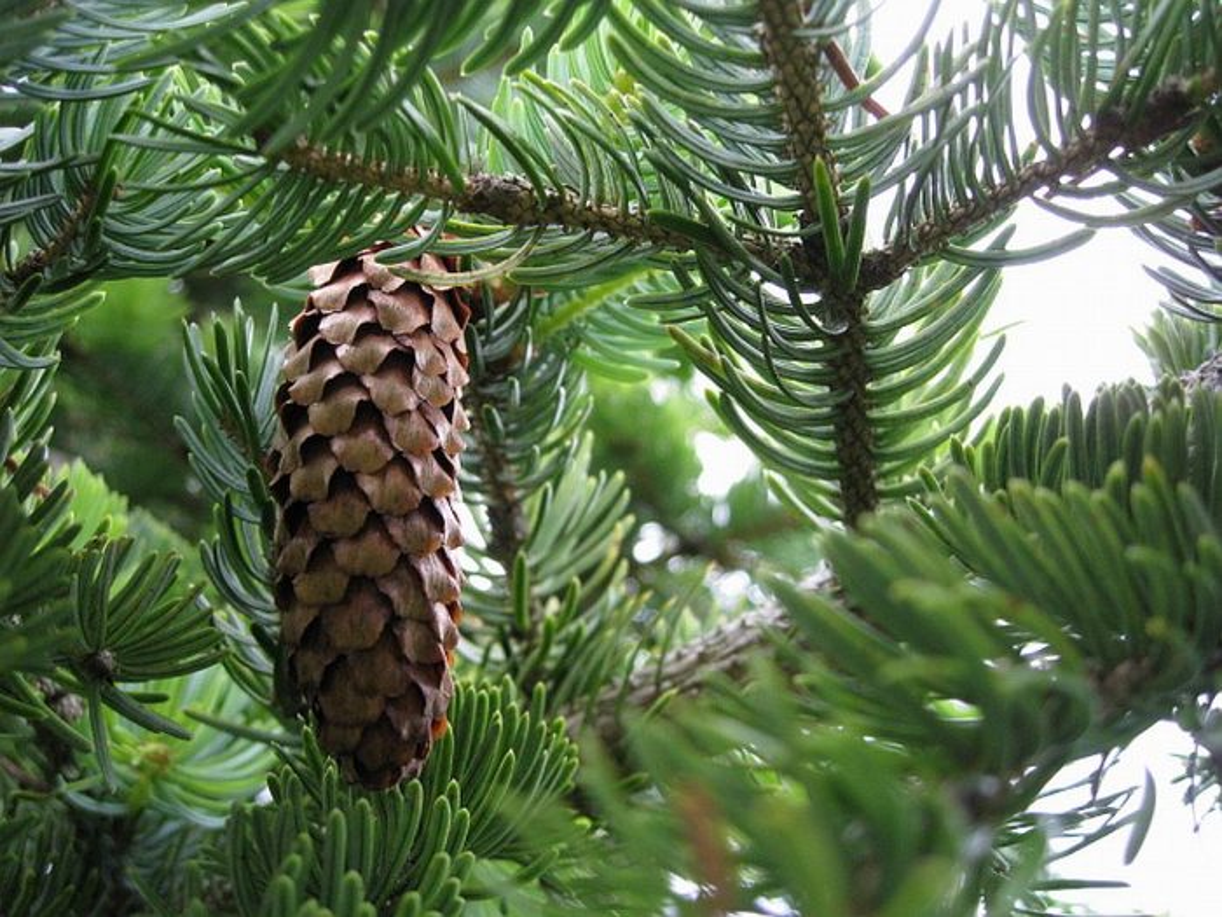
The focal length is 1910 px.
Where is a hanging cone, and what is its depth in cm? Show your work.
Position in the image: (369, 512)
Endpoints: (369, 785), (374, 250)
Span in pixels = sqrt((374 - 369)**2 + (785 - 250)**2) = 535 px
True span ~ 9.2 cm
Depth = focal length * true span / span in pixels = 1910 * 9.2 / 535 = 32.8 cm
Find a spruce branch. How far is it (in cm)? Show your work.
Position in the image: (484, 194)
Endpoints: (271, 156), (690, 240)
Span in pixels = sqrt((690 - 271)**2 + (240 - 156)**2) = 427 px
True span ~ 7.0 cm
Depth = focal length * true span / span in pixels = 1910 * 7.0 / 427 = 31.3 cm
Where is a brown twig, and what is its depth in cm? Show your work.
Position in the image: (851, 77)
Endpoints: (824, 44), (882, 117)
Span in pixels = sqrt((882 - 824)**2 + (117 - 44)**2) = 93 px
True span ~ 1.5 cm
Depth = focal length * true span / span in pixels = 1910 * 1.5 / 93 = 30.8 cm
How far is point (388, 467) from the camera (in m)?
0.329
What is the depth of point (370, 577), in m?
0.323
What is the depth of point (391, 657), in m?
0.320
